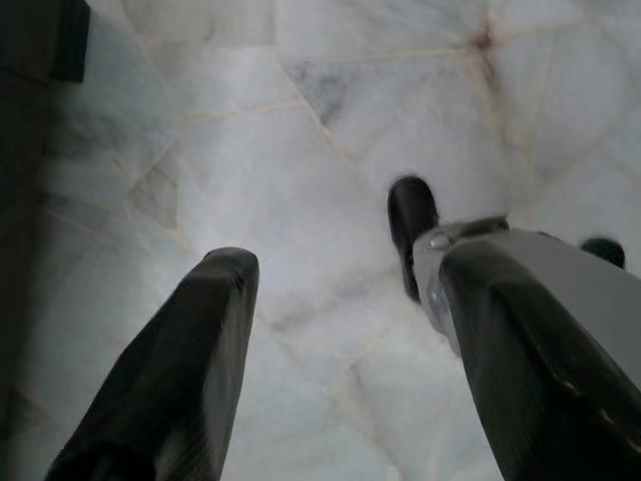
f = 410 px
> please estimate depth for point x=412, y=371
About 24.7 in from the camera.
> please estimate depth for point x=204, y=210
About 24.6 in from the camera.
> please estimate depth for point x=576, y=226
About 23.5 in from the camera.
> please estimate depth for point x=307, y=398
About 25.3 in from the camera.
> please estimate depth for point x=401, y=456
About 25.2 in from the camera.
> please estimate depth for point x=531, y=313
About 2.7 in from the camera.
